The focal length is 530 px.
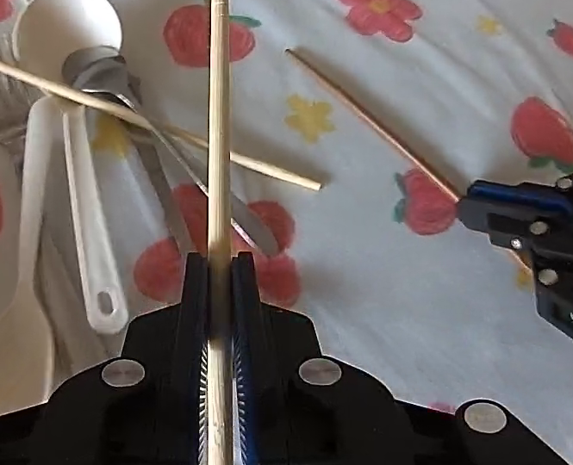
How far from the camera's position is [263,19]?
27.9 centimetres

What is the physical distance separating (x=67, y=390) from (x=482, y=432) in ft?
0.211

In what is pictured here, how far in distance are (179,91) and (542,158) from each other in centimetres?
20.1

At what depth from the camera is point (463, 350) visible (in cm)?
22.2

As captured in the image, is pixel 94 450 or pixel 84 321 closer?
pixel 94 450

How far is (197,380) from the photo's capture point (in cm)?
8.6

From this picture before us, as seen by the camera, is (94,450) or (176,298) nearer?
(94,450)

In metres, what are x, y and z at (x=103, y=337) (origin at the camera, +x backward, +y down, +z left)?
(-0.198, 0.043, 0.070)

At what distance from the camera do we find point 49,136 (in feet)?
0.699

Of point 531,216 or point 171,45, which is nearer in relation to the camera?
point 531,216

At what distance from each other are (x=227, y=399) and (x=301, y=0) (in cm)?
24.3

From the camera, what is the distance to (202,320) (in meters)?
0.100

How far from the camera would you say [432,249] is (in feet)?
0.783

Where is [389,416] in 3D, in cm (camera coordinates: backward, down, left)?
(-7.7, 2.9, -1.6)

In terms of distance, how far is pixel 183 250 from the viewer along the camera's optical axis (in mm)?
219

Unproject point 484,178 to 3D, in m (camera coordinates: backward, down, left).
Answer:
(-0.259, -0.024, -0.102)

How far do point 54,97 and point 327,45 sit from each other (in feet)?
0.486

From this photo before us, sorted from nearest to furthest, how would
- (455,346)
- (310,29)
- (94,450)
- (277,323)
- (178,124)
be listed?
(94,450) → (277,323) → (455,346) → (178,124) → (310,29)

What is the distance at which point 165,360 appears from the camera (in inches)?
3.54

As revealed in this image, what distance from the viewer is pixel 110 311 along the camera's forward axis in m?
0.197

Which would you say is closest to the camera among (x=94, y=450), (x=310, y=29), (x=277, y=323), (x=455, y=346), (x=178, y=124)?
(x=94, y=450)

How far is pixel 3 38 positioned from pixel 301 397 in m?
0.261

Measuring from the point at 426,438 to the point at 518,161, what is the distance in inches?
8.85
